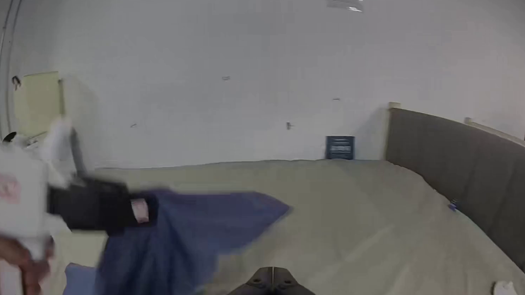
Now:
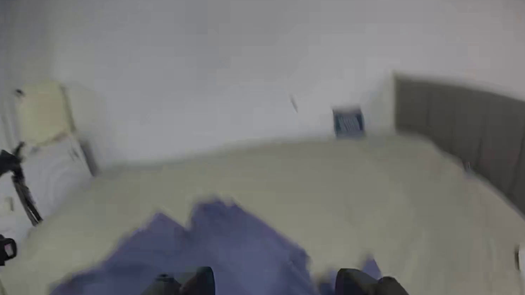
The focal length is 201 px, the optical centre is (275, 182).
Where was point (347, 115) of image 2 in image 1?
[340, 143]
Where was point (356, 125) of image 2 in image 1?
[348, 153]
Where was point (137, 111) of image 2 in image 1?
[132, 117]
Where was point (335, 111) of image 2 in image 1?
[328, 138]
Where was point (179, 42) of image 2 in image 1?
[181, 53]
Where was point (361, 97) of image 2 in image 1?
[355, 126]
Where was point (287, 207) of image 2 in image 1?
[275, 237]
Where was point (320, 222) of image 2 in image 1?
[307, 255]
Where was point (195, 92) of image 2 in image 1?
[192, 105]
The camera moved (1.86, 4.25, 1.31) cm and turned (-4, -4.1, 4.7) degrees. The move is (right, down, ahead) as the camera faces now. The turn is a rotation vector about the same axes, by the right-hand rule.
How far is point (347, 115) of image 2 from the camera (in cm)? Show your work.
Match in image 1: (340, 143)
Lens distortion: too large to triangulate
Estimated depth ≈ 107.7 cm
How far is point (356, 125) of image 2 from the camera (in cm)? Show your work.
Match in image 1: (348, 153)
Lens distortion: too large to triangulate
Estimated depth ≈ 109.9 cm
